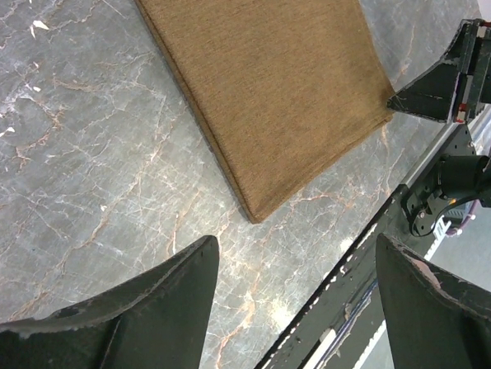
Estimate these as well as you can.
How far does the hand have to reach forward to get level with the cloth at (273, 60)? Answer: 24.0 cm
how far is the cloth at (273, 60) off the gripper centerline, left or right? Answer: Left by 2.2 cm
